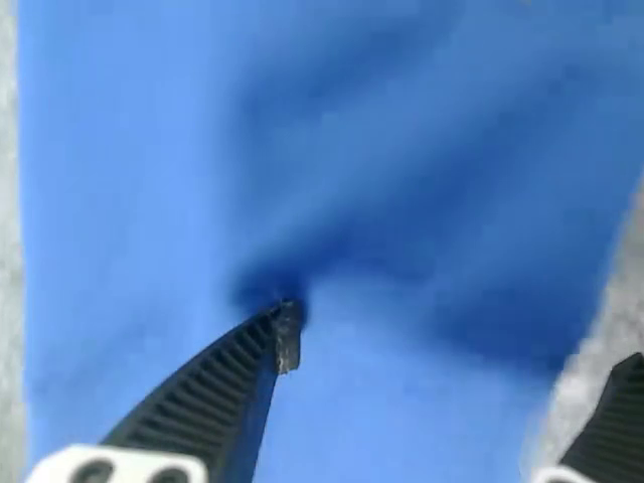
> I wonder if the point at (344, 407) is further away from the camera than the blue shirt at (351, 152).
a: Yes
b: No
a
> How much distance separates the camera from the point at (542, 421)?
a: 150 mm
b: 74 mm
a
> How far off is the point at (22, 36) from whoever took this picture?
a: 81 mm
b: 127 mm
b
